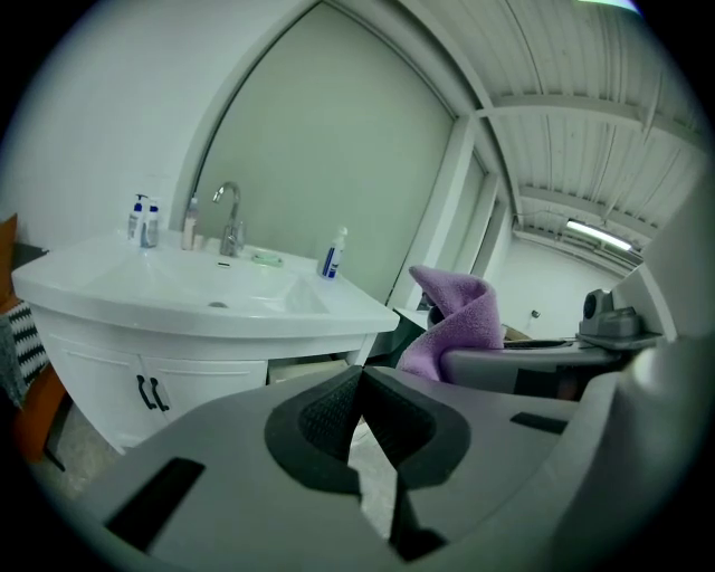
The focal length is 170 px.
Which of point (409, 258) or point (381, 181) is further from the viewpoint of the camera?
point (409, 258)

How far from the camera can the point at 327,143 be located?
2.518 ft

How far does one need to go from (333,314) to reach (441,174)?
63.58 inches

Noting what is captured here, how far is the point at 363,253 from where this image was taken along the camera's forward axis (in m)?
1.218

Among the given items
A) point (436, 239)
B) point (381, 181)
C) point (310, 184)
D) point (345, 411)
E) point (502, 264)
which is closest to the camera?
point (345, 411)

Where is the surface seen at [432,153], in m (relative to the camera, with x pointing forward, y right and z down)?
(1.193, 0.637, -1.147)

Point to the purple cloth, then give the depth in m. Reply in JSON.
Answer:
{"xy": [454, 318], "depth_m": 0.113}

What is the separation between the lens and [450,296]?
13.1 cm

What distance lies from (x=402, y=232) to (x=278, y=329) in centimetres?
128.8

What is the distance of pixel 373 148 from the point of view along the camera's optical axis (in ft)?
3.005

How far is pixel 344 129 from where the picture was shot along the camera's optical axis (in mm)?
771

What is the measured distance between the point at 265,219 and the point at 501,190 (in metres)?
3.180

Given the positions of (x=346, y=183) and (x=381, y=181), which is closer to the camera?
(x=346, y=183)

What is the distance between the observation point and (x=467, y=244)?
2002 millimetres

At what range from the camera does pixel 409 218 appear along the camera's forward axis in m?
1.337

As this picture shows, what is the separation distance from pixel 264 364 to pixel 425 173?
5.387 feet

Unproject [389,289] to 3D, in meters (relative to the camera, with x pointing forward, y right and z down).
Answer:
(1.564, 0.274, 0.054)

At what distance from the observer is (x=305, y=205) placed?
856 millimetres
